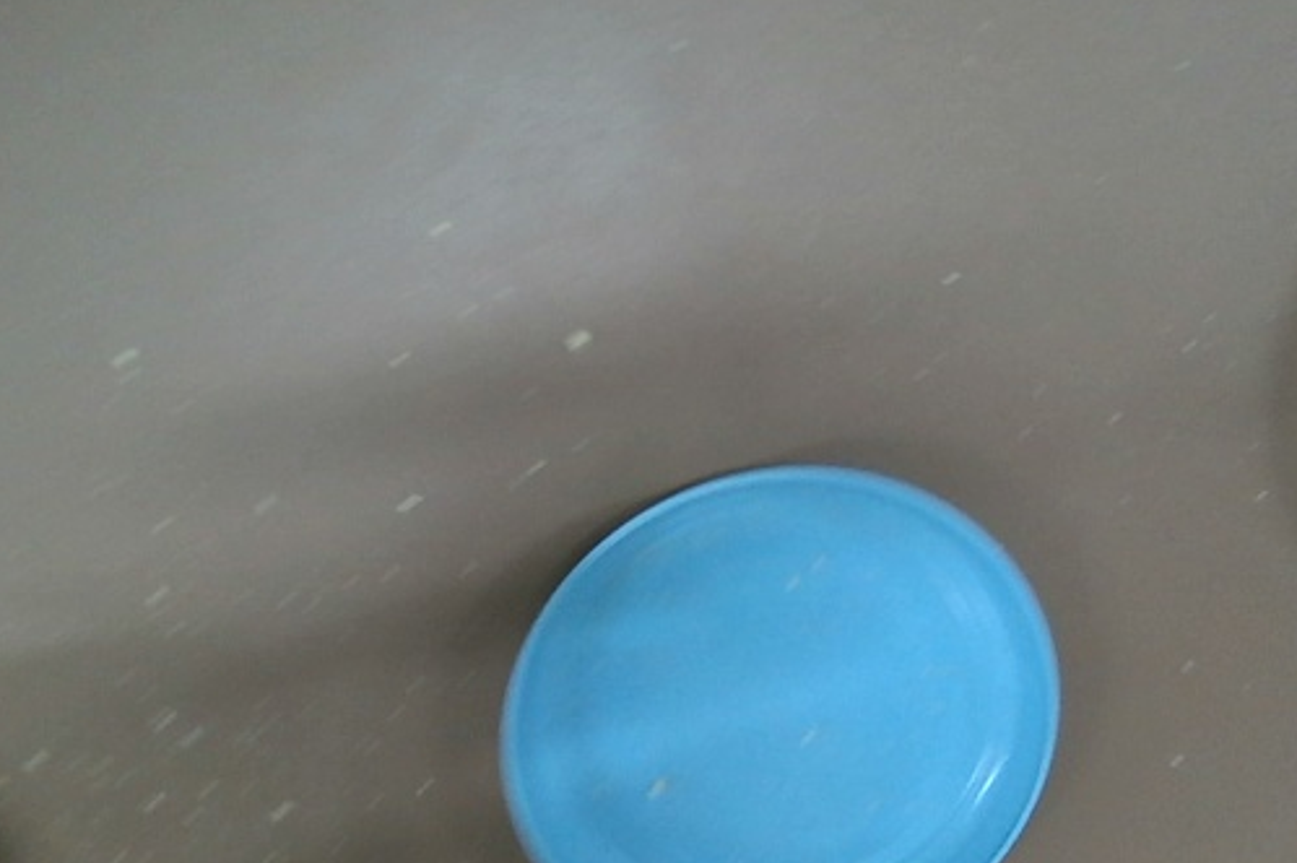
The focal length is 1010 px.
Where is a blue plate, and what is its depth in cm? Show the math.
Pixel: (781, 697)
Endpoints: (535, 858), (1023, 581)
Apparent size = √((1023 - 535)² + (858 - 581)²) = 561 px
Real size ≈ 20.1 cm
Distance = focal length · real size / apparent size = 1010 · 20.1 / 561 = 36.2 cm
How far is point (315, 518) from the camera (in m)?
0.350
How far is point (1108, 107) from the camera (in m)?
0.340
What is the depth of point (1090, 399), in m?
0.366
